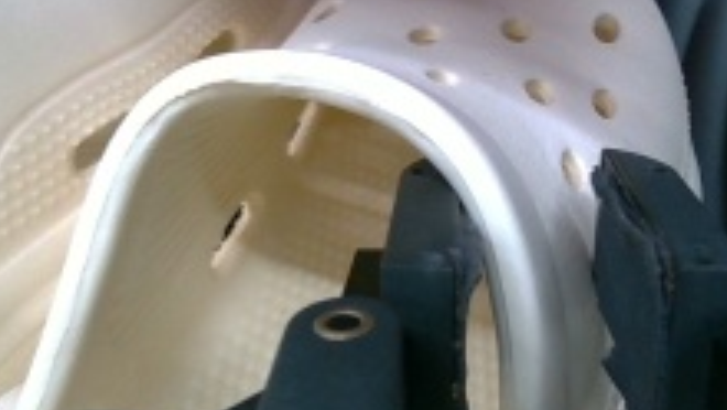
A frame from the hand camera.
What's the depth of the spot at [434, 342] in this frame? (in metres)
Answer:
0.075m
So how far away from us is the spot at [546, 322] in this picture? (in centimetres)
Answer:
8.7cm
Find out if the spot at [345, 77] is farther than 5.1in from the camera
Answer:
no
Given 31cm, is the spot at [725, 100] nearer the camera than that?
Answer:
yes
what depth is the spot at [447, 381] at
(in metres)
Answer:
0.076m
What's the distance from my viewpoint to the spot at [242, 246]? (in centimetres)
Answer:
17.4cm
